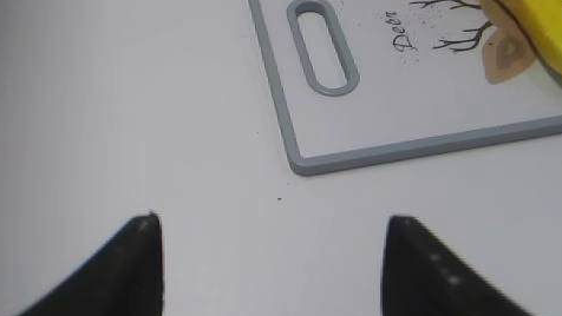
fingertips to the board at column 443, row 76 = 350 mm
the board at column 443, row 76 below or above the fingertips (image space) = above
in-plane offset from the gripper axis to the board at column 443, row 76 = right by 133 mm / down by 60 mm
